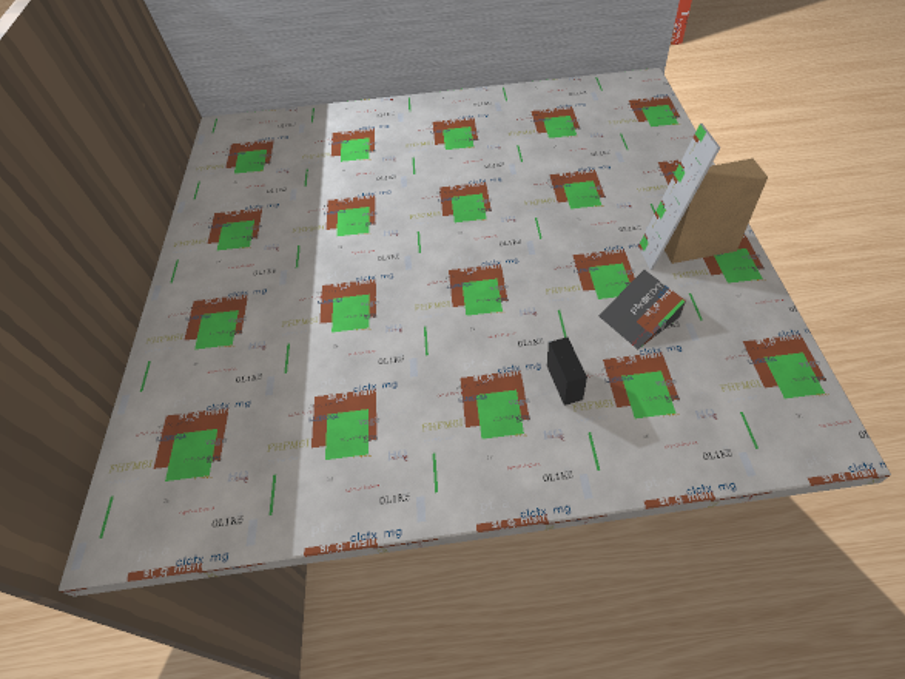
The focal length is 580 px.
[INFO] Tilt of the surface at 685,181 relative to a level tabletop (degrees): 78
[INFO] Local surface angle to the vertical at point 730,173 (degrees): 90
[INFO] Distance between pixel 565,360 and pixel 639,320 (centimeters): 15.4
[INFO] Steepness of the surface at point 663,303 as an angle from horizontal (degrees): 23
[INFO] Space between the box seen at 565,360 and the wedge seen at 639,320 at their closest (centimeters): 8.9
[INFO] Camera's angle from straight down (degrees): 35
